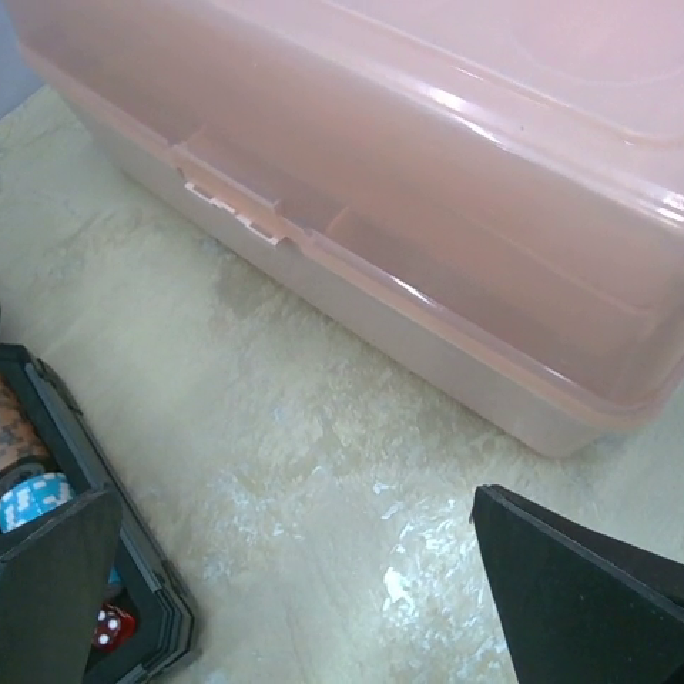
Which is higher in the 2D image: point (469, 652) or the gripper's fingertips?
The gripper's fingertips.

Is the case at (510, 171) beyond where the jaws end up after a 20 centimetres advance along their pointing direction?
No.

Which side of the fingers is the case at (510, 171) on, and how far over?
Right by 6.9 centimetres.

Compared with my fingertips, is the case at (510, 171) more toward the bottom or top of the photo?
Top.

